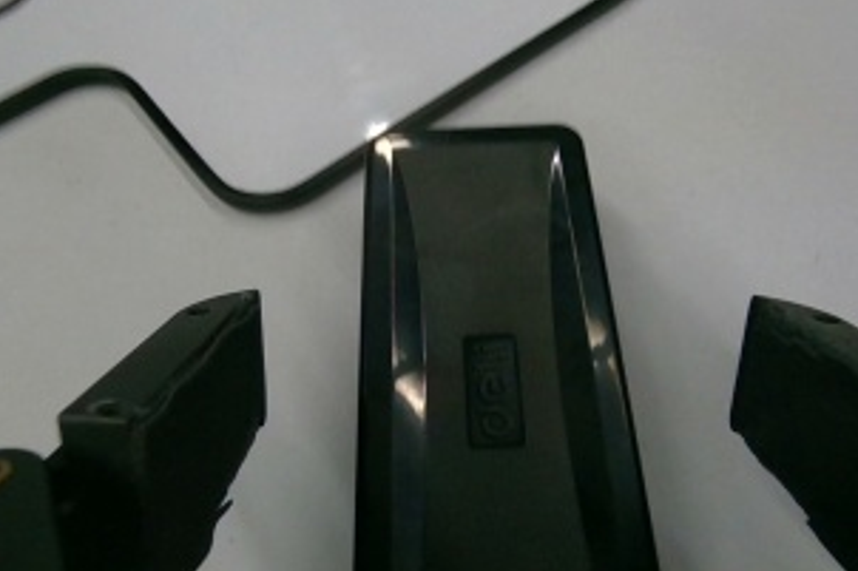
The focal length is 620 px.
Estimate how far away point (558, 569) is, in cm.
9.6
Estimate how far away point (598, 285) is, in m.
0.12
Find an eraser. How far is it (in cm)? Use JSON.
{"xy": [495, 393], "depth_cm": 11.0}
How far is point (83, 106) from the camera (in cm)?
17.9
